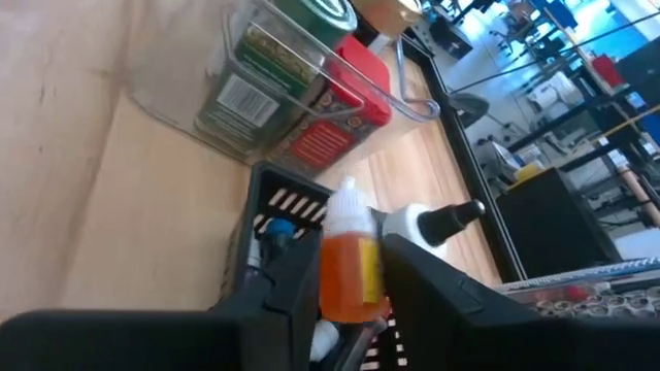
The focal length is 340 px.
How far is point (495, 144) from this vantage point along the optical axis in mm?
2992

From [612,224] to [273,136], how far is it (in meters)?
3.16

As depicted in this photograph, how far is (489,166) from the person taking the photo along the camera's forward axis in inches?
110.35

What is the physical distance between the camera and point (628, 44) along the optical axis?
323.7 centimetres

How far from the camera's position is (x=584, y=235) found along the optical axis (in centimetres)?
188.1

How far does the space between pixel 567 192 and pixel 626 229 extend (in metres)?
1.22

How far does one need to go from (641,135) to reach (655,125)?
0.12m

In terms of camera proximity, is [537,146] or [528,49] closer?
[537,146]

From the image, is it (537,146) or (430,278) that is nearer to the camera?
(430,278)

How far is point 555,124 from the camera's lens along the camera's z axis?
3057 millimetres

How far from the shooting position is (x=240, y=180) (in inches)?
8.59

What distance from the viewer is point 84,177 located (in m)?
0.16

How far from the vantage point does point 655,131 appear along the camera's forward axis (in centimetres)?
224.8

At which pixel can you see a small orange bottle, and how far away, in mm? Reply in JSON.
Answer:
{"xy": [345, 270], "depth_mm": 97}

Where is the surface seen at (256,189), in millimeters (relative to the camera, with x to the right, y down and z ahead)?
(-32, 1, 152)

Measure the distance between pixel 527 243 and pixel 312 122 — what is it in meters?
2.30

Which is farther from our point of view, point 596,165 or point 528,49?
point 528,49

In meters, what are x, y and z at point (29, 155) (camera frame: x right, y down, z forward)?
(-0.136, -0.015, 0.152)
